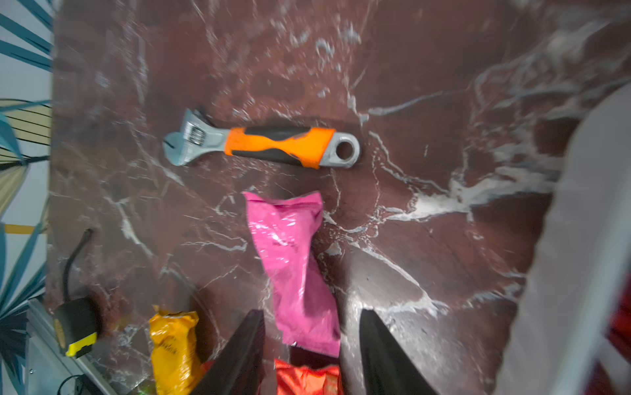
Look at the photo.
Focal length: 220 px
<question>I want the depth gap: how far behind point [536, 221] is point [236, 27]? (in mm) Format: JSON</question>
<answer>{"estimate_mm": 71}</answer>
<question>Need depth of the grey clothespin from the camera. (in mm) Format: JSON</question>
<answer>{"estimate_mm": null}</answer>
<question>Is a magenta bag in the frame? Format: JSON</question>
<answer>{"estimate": true}</answer>
